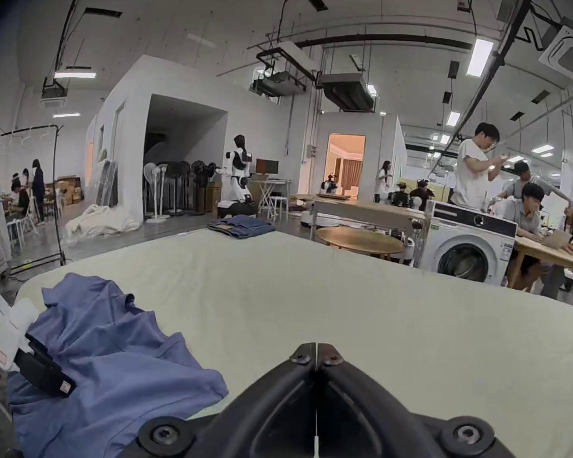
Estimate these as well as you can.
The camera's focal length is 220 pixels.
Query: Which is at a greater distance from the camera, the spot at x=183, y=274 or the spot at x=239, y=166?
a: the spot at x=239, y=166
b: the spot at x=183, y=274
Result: a: the spot at x=239, y=166
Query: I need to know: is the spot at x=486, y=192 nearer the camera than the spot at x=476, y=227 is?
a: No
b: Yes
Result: a: No
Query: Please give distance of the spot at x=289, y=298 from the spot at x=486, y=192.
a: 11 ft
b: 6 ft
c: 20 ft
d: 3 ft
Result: b: 6 ft
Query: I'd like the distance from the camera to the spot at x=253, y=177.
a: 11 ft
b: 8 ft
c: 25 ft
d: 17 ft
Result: d: 17 ft
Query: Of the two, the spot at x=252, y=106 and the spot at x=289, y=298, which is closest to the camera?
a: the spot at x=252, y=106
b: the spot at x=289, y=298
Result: b: the spot at x=289, y=298
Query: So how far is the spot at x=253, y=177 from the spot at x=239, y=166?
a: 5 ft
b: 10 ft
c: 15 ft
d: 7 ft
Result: a: 5 ft
